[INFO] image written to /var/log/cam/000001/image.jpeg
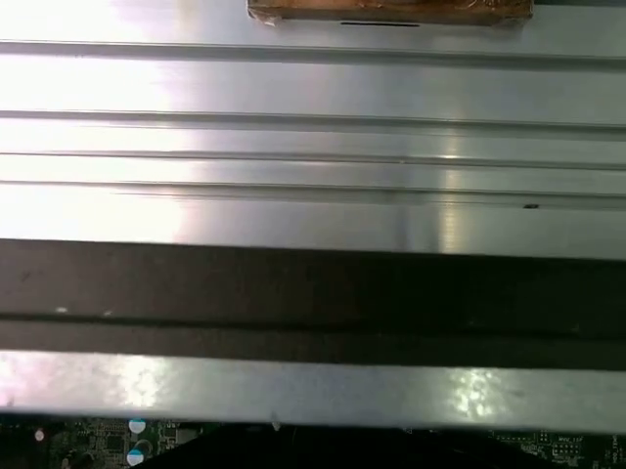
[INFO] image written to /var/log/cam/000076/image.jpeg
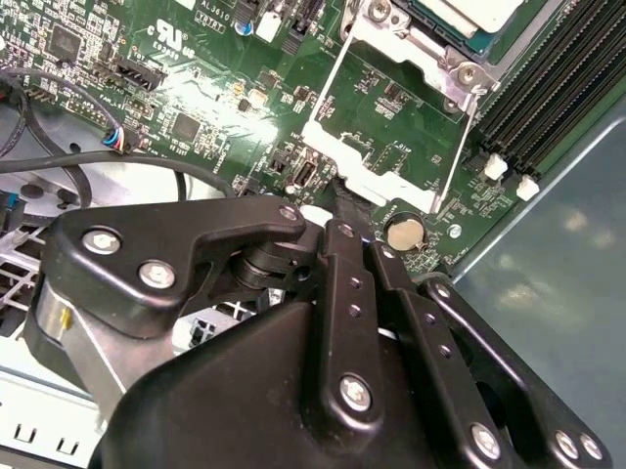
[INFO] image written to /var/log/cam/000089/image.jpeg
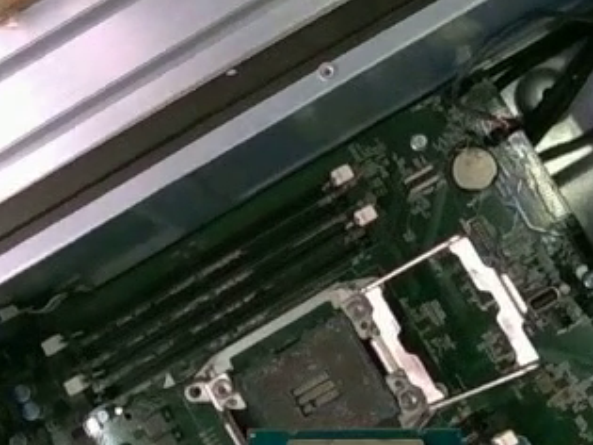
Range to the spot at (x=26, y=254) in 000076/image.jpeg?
Maybe 18.5 centimetres.
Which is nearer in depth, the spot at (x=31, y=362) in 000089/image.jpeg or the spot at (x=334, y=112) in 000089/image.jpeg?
Should be the spot at (x=334, y=112) in 000089/image.jpeg.
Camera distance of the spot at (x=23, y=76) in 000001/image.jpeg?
The camera is 21.8 centimetres from the spot at (x=23, y=76) in 000001/image.jpeg.
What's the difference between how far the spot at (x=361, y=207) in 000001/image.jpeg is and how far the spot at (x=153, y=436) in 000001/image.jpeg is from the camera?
Around 4.0 centimetres deeper.
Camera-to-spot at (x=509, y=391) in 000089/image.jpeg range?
Roughly 33.4 centimetres from the viewpoint.
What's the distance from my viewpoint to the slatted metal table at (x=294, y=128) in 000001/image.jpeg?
It's 22.1 centimetres away.
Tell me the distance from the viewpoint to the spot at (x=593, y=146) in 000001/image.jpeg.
22.2 centimetres from the camera.
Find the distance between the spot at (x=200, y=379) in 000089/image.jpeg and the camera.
Somewhere near 33.6 centimetres.
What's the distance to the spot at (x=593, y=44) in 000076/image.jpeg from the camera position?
About 16.0 centimetres.
